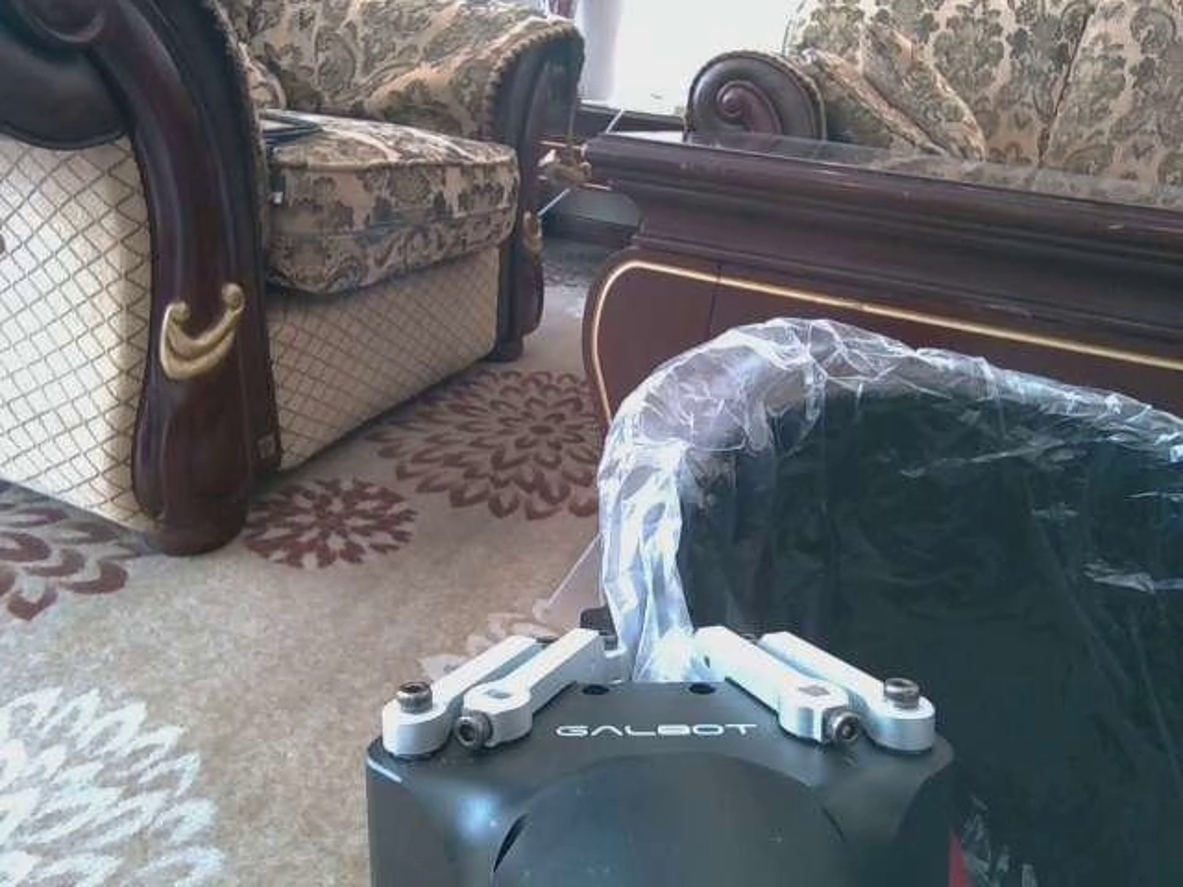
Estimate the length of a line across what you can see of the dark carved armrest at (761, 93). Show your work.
Physical size ≈ 29.5 cm
Edges: (692, 90), (820, 97)
Size in pixels = √((820 - 692)² + (97 - 90)²) = 128 px
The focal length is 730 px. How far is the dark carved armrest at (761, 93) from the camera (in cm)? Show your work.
Depth = focal length · physical size / size in pixels = 730 · 29.5 / 128 = 168.2 cm
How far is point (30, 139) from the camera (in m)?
0.603
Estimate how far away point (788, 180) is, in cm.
57.0
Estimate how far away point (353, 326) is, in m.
1.046
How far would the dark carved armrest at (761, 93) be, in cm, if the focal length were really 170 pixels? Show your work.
Depth = focal length · physical size / size in pixels = 170 · 29.5 / 128 = 39.2 cm
